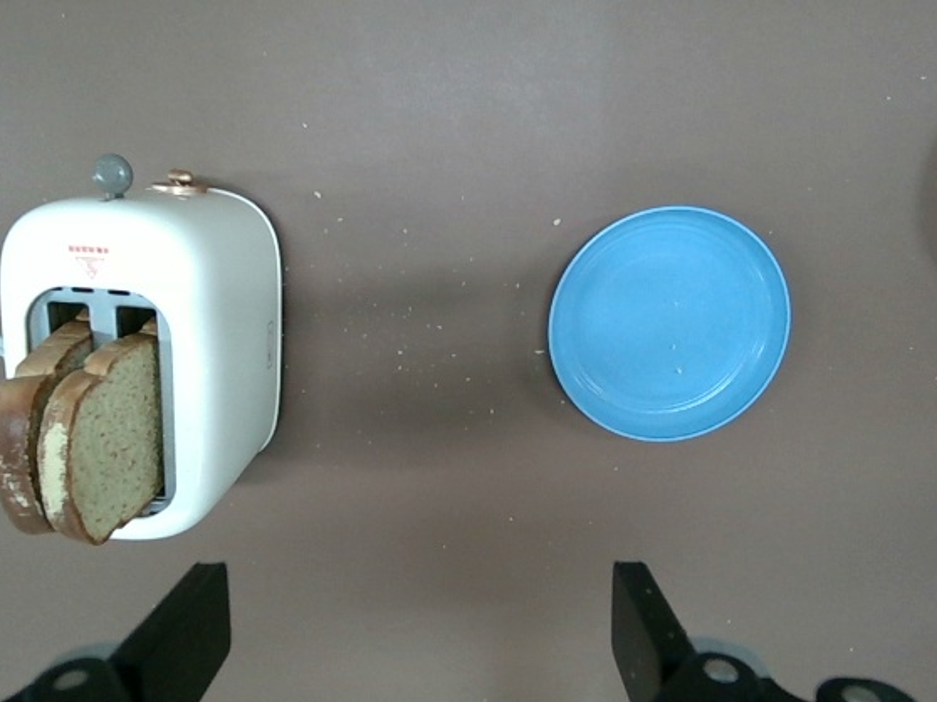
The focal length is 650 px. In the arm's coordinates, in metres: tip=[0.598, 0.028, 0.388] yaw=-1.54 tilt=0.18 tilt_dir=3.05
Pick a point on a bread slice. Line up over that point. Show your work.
Bread slice: at (19, 398)
Where the gripper would land: (461, 278)
Gap right in the image ≈ -0.229 m
Gap up in the image ≈ -0.018 m
Image right, in the arm's axes = (cos(yaw), sin(yaw)) = (cos(-1.54), sin(-1.54)) = (0.031, -1.000)
Image up, in the arm's axes = (-sin(yaw), cos(yaw)) = (1.000, 0.031)
Move = gap right × image right + gap up × image up = -0.229 × (0.031, -1.000) + (-0.018) × (1.000, 0.031) = (-0.025, 0.228) m
Goal = tip + move = (0.598, 0.028) + (-0.025, 0.228) = (0.573, 0.256) m
Distance to move = √((-0.025)² + 0.228²) = 0.229 m
Lined up before moving (within 0.02 m)? 0.229 ≥ 0.02, so no
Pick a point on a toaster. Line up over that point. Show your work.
Toaster: at (180, 254)
Where the gripper would land: (461, 278)
Gap right in the image ≈ -0.163 m
Gap up in the image ≈ 0.048 m
Image right, in the arm's axes = (cos(yaw), sin(yaw)) = (cos(-1.54), sin(-1.54)) = (0.031, -1.000)
Image up, in the arm's axes = (-sin(yaw), cos(yaw)) = (1.000, 0.031)
Move = gap right × image right + gap up × image up = -0.163 × (0.031, -1.000) + 0.048 × (1.000, 0.031) = (0.043, 0.164) m
Goal = tip + move = (0.598, 0.028) + (0.043, 0.164) = (0.641, 0.192) m
Distance to move = √(0.043² + 0.164²) = 0.170 m
Lined up before moving (within 0.02 m)? 0.170 ≥ 0.02, so no
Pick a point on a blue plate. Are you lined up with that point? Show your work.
Blue plate: at (669, 321)
Where the gripper would land: (461, 278)
Gap right in the image ≈ 0.175 m
Gap up in the image ≈ -0.038 m
Image right, in the arm's axes = (cos(yaw), sin(yaw)) = (cos(-1.54), sin(-1.54)) = (0.031, -1.000)
Image up, in the arm's axes = (-sin(yaw), cos(yaw)) = (1.000, 0.031)
Move = gap right × image right + gap up × image up = 0.175 × (0.031, -1.000) + (-0.038) × (1.000, 0.031) = (-0.033, -0.176) m
Goal = tip + move = (0.598, 0.028) + (-0.033, -0.176) = (0.565, -0.148) m
Distance to move = √((-0.033)² + (-0.176)²) = 0.179 m
Lined up (within 0.02 m)? 0.179 ≥ 0.02, so no
